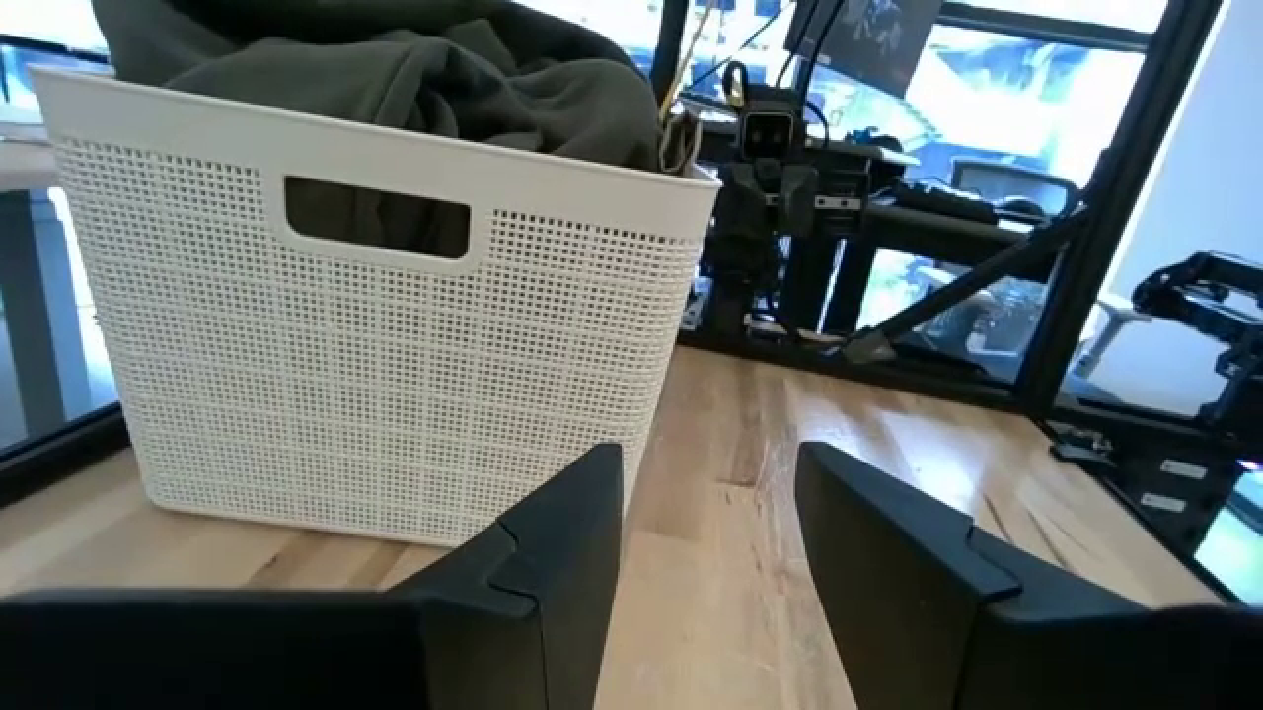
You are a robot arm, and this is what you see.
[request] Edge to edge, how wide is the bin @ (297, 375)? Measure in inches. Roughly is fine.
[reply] approx. 10 inches
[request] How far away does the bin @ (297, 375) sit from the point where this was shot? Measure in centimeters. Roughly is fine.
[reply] approx. 30 centimeters
